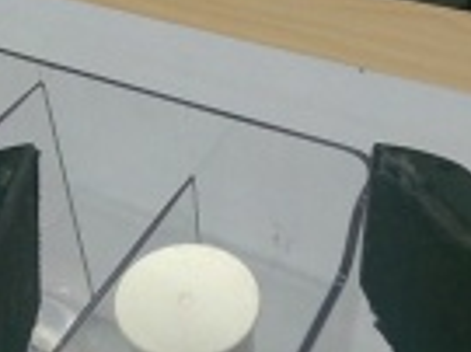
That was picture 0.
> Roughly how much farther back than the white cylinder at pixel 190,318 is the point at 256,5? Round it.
approximately 29 cm
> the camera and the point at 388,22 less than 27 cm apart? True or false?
false
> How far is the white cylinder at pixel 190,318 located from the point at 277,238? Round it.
approximately 5 cm
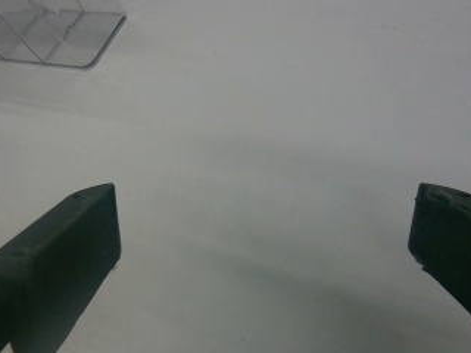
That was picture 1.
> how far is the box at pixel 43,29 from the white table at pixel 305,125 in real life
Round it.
approximately 23 cm
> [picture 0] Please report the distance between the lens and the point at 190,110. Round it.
approximately 17 cm
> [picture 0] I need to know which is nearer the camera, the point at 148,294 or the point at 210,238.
the point at 148,294
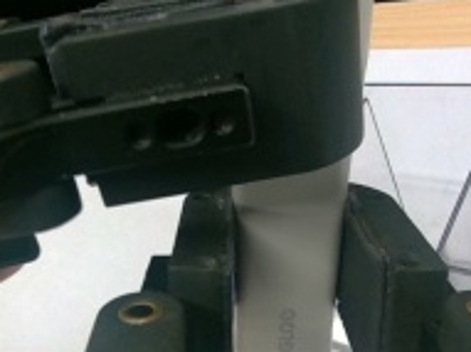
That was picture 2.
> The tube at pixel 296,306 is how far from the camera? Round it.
approximately 12 cm
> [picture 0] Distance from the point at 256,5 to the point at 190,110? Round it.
approximately 27 cm
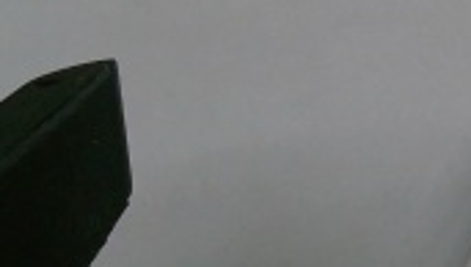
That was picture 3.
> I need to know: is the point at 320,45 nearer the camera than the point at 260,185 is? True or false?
false
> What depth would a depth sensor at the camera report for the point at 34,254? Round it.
approximately 8 cm
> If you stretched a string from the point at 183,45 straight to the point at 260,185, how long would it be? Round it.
approximately 6 cm
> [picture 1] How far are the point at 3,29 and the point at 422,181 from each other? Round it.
approximately 27 cm
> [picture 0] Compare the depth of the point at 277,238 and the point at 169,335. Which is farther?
the point at 277,238
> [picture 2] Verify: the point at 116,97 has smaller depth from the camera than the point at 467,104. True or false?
true
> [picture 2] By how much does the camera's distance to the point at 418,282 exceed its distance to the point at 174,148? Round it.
approximately 3 cm
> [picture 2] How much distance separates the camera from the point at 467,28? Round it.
approximately 40 cm
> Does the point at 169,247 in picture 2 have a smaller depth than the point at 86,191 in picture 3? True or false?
false
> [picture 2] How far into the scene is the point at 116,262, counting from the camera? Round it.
approximately 35 cm
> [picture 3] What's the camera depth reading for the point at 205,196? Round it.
approximately 17 cm
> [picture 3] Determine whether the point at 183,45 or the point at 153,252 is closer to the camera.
the point at 153,252
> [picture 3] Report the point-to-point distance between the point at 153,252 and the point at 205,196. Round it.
approximately 2 cm
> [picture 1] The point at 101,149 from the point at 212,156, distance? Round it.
approximately 7 cm
